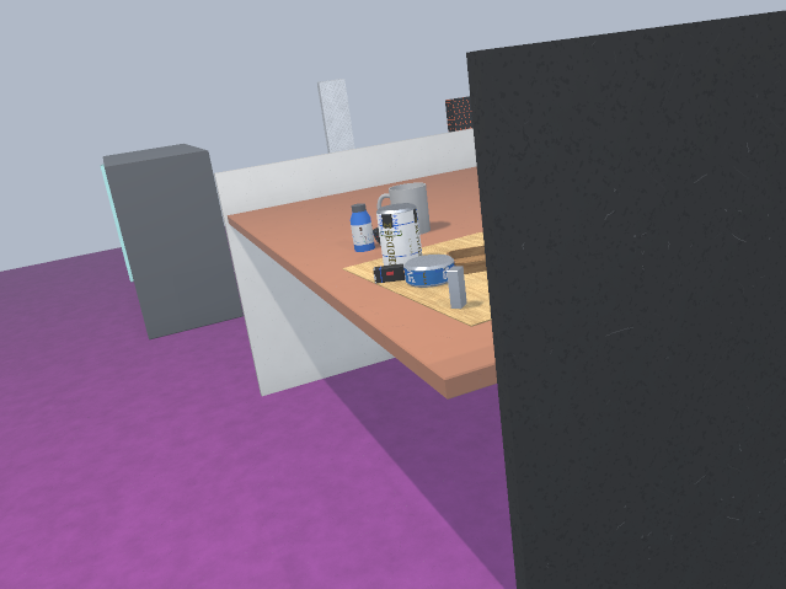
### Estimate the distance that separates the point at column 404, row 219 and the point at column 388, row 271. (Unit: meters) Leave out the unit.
0.11

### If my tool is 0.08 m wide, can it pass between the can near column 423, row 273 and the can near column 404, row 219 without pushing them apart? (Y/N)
N

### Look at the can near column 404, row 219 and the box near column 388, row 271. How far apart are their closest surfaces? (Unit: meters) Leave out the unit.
0.05

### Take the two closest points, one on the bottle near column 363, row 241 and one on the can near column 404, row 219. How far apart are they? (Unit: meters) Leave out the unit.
0.13

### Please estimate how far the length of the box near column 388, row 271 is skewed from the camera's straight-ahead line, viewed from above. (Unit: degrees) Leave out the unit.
84

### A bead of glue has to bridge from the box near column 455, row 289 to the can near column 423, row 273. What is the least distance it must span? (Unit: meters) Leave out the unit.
0.10

